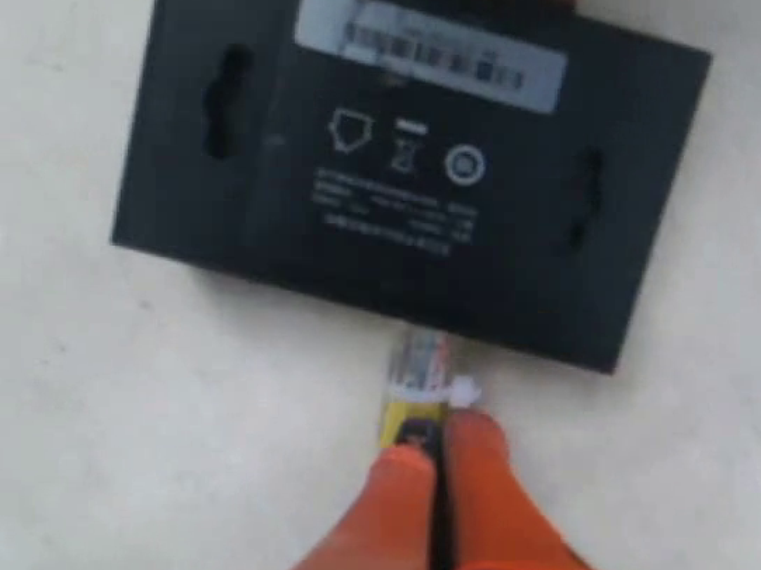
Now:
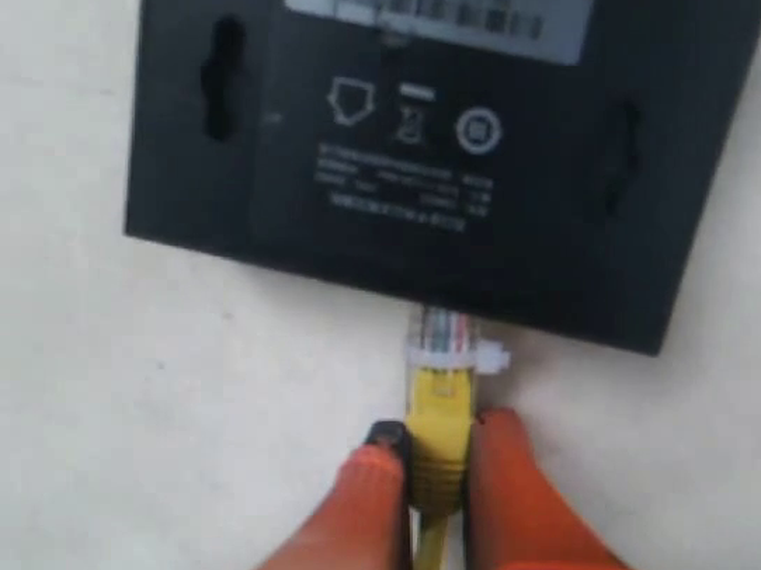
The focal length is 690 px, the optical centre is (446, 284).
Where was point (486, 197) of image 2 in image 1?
[469, 224]
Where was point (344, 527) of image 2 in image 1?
on the gripper
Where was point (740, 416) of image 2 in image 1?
[634, 456]
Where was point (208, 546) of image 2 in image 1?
[94, 538]
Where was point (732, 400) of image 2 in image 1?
[629, 441]
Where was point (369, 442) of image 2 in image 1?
on the gripper
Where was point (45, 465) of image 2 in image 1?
out of view
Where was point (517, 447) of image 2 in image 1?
on the gripper
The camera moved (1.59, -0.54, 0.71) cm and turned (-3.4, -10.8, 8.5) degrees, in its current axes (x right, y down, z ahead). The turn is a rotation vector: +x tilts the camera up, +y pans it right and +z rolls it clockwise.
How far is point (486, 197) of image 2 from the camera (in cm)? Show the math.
Match in image 1: (469, 224)
Lens distortion: small
Without the rotation = (469, 224) rotated by (3.4, 10.8, -8.5) degrees = (589, 168)
Parallax in x = 589 - 486 = 103 px
Pixels from centre = 589 - 446 = 143 px
Depth = (focal length · move right - pixels from centre · move ahead) / parallax = (690 · 1.59 - 143 · 0.71) / 103 = (1097.1 - 101.53) / 103 = 995.57 / 103 = 9.7 cm
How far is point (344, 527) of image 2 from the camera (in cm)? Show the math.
Match in image 1: it moves with the camera, so can't triangulate
Estimated depth ≈ 8.1 cm
